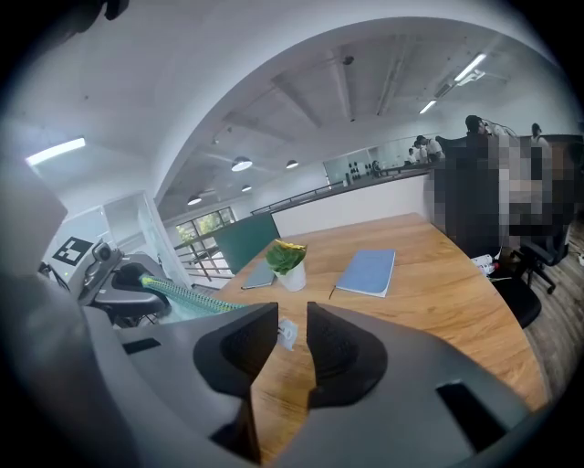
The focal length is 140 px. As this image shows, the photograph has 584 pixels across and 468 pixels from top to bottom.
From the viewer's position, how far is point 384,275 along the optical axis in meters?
0.345

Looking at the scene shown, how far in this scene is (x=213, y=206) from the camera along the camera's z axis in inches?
192.86

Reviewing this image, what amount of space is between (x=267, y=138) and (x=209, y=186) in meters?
2.838

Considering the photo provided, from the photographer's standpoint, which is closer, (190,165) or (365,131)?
(190,165)

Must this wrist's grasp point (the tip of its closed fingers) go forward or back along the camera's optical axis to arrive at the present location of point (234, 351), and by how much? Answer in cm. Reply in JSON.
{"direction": "back", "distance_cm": 5.4}

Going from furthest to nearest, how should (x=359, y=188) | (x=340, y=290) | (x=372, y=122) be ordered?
(x=372, y=122) → (x=359, y=188) → (x=340, y=290)

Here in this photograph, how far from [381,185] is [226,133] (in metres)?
3.901

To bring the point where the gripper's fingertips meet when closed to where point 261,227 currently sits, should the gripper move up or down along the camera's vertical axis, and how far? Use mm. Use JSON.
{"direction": "up", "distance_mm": 113}

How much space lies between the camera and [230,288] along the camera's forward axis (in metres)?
0.605

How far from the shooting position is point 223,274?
2.298m

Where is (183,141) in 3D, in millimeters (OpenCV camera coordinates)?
(-1329, -1142, 1233)

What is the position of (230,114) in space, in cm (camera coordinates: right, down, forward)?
(-140.4, -271.1, 237.9)

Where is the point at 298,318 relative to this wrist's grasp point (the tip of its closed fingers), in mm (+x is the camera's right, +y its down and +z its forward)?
(24, 172, 230)

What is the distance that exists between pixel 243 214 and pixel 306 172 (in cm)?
318.3

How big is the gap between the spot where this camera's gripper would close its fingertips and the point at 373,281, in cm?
34.7

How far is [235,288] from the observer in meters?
0.590

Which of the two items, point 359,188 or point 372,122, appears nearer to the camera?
point 359,188

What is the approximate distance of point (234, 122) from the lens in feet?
8.886

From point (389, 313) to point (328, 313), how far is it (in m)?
0.281

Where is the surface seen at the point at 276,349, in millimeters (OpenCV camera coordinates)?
(-38, 268, 266)

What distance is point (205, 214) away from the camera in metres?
4.726

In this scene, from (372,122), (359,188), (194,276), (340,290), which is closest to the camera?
(340,290)

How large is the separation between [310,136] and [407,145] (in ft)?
12.166

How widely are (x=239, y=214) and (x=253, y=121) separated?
3594 mm

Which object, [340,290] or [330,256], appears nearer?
[340,290]

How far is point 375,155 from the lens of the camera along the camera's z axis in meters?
4.345

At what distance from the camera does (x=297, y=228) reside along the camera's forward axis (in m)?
1.014
